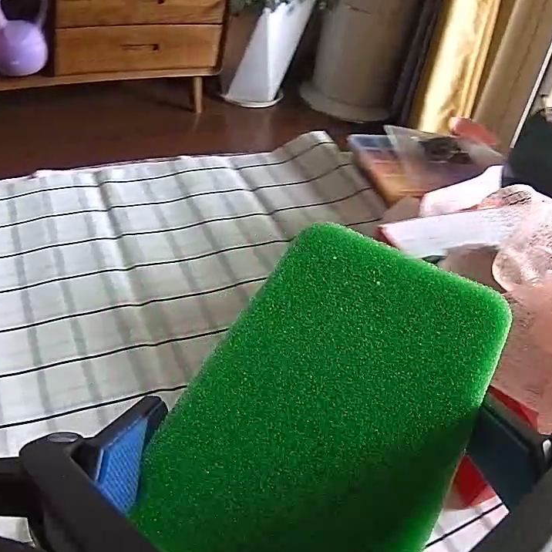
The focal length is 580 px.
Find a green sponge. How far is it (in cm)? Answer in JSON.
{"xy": [316, 440], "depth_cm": 12.2}
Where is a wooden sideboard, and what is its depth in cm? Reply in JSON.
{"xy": [153, 15], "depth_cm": 144.9}
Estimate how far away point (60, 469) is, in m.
0.082
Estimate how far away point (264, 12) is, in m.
1.570
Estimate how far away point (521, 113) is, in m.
1.741
